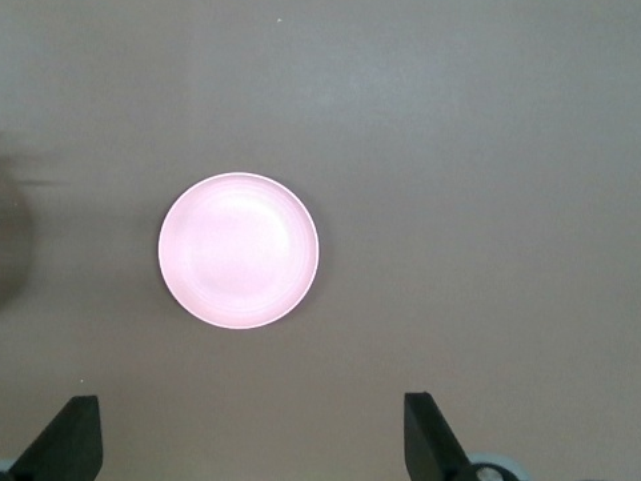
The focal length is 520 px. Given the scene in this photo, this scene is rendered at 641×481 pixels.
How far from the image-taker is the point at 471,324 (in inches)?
27.57

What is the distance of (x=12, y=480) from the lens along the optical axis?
10.8cm

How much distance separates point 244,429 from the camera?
70.0 cm

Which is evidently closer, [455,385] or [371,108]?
[371,108]

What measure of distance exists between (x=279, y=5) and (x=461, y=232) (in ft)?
1.19

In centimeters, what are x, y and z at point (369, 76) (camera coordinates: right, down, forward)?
(6.0, -20.1, 62.7)

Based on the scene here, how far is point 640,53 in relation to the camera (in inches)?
25.67

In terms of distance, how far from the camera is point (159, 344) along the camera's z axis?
2.187ft

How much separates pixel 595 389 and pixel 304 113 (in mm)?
544

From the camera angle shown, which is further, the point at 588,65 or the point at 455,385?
the point at 455,385

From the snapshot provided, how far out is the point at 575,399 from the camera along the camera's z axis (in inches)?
28.95

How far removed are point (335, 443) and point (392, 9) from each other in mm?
566

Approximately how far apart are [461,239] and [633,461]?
41.3 cm

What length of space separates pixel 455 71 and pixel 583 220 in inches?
10.13

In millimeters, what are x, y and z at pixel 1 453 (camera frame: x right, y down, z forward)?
(-429, 288, 676)

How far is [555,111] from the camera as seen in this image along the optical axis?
0.66 meters

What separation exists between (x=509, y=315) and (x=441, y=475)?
627 mm

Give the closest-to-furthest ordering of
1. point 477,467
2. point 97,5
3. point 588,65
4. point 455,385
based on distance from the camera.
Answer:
point 477,467 → point 97,5 → point 588,65 → point 455,385

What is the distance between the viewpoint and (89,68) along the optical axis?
0.59 m

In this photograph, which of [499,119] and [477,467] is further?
[499,119]

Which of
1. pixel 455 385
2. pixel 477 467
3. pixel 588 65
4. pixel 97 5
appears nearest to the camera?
pixel 477 467

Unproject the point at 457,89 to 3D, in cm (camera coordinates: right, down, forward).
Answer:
(16.9, -18.6, 64.0)

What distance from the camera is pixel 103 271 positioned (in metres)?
0.64
